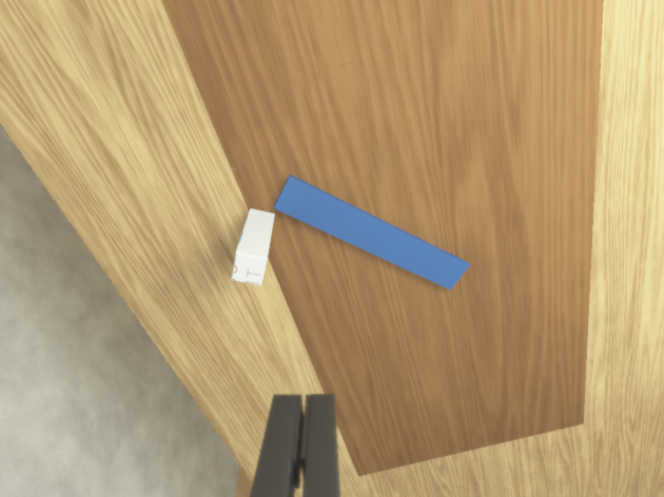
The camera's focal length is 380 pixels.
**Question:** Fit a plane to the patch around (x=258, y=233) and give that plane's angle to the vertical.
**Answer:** about 0°

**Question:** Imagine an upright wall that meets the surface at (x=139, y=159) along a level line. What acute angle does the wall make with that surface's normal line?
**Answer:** about 0°

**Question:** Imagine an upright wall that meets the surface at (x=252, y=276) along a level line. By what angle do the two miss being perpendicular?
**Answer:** about 0°

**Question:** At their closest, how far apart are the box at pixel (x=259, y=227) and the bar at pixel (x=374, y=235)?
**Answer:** about 0.2 inches

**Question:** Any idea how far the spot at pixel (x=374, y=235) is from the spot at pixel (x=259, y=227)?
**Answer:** about 3.8 inches

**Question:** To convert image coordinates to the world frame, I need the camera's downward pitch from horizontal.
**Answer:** about 63°

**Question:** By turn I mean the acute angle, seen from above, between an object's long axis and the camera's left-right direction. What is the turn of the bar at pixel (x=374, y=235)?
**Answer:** about 28°

